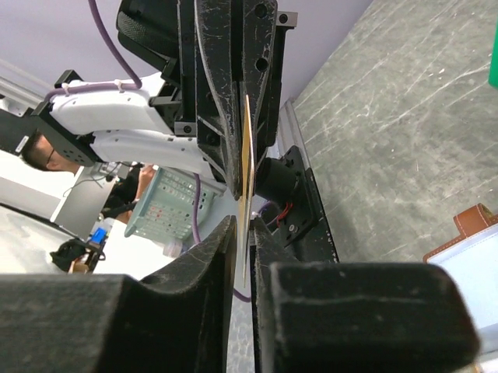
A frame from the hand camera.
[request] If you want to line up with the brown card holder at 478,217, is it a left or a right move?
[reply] right
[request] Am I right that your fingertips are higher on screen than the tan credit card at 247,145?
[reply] nope
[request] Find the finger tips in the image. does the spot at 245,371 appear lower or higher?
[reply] lower
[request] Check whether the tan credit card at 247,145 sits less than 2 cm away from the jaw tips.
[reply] nope
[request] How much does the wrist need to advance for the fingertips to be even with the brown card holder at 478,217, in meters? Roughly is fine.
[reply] 0.04 m
